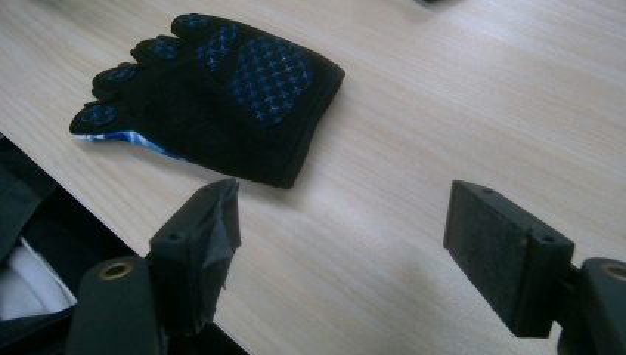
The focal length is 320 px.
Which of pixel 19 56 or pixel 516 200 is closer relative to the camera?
pixel 516 200

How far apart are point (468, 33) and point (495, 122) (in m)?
0.06

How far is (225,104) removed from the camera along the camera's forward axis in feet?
0.48

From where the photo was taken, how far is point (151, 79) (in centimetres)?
15.9

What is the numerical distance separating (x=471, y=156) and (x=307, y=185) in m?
0.07

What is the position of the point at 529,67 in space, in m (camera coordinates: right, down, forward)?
(0.113, -0.057, 0.166)

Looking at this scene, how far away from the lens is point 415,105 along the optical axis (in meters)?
0.16

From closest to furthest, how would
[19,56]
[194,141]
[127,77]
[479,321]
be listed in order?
[479,321]
[194,141]
[127,77]
[19,56]

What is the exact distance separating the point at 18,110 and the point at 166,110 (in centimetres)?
9.2

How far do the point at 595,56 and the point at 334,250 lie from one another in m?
0.17

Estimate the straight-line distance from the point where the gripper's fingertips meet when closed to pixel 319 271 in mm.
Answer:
33

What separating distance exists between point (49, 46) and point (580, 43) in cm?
30.3

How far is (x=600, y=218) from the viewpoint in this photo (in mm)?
129

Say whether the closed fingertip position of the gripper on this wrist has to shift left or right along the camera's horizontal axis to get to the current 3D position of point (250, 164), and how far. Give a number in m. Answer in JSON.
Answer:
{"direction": "left", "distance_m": 0.035}

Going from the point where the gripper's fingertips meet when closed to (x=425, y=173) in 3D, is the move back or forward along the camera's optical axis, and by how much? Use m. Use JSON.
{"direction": "forward", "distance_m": 0.029}

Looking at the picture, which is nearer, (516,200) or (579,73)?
(516,200)

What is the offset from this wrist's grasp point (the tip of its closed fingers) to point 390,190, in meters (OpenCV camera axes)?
(0.025, -0.001, 0.027)

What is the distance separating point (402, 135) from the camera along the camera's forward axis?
0.496ft

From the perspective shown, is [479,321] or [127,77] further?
[127,77]

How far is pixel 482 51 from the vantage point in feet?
0.57

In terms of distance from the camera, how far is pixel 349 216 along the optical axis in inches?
5.30

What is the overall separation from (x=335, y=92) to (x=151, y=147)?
0.09 metres

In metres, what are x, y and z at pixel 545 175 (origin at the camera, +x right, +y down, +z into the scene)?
(0.101, -0.001, 0.139)

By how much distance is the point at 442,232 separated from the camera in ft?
0.43

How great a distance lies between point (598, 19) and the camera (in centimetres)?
17.9

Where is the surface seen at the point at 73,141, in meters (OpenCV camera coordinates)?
(-0.119, -0.018, 0.159)

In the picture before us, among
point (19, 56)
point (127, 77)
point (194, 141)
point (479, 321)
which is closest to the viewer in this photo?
point (479, 321)
